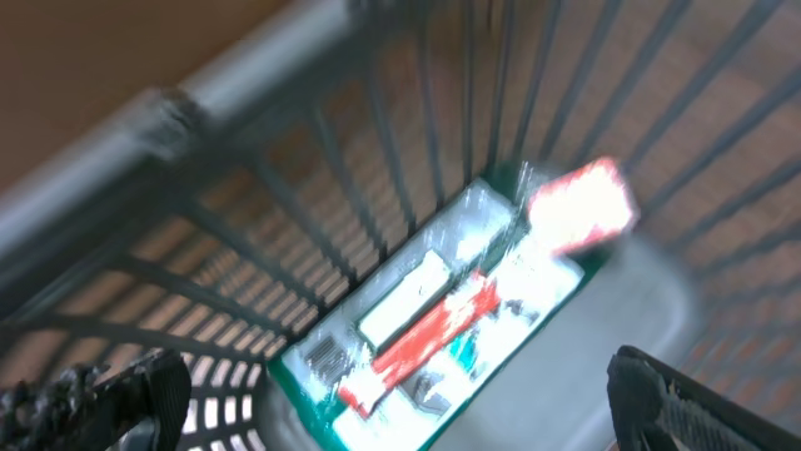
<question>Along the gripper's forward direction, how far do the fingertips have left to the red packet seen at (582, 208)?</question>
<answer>~0.236 m</answer>
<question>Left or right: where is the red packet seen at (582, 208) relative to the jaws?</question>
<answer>right</answer>
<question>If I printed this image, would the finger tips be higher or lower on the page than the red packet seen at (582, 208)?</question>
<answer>lower</answer>
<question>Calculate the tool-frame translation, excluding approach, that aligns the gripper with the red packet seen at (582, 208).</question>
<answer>right by 0.149 m / down by 0.061 m</answer>
